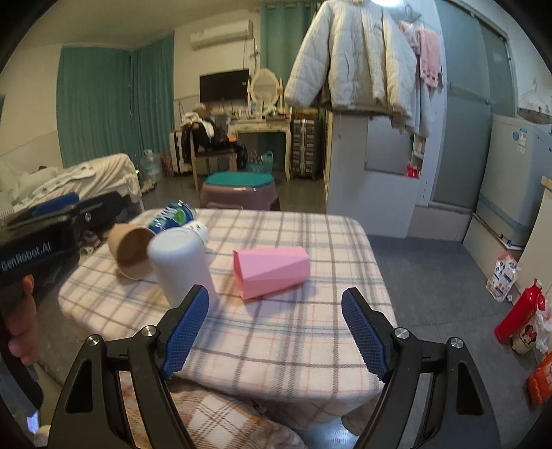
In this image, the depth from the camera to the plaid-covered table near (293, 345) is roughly 0.2 meters.
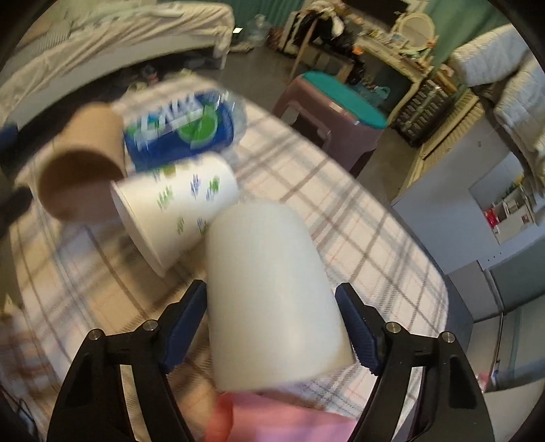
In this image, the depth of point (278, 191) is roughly 0.2 meters.
